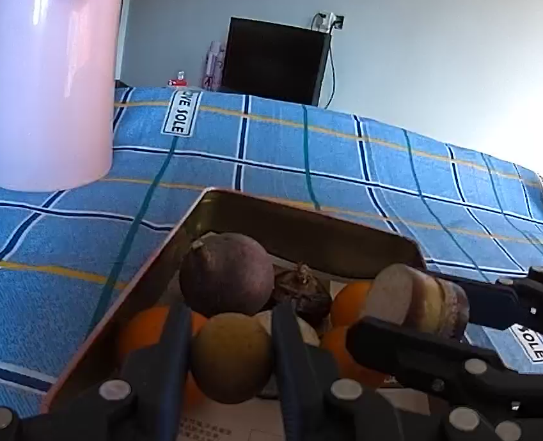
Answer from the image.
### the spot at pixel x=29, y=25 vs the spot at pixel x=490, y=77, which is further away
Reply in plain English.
The spot at pixel x=490, y=77 is deeper.

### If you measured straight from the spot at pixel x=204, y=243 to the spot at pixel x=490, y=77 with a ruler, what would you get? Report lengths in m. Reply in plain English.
Roughly 1.41 m.

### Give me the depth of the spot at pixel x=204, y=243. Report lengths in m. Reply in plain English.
Maybe 0.20 m.

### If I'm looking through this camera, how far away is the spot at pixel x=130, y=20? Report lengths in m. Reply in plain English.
Close to 3.69 m.

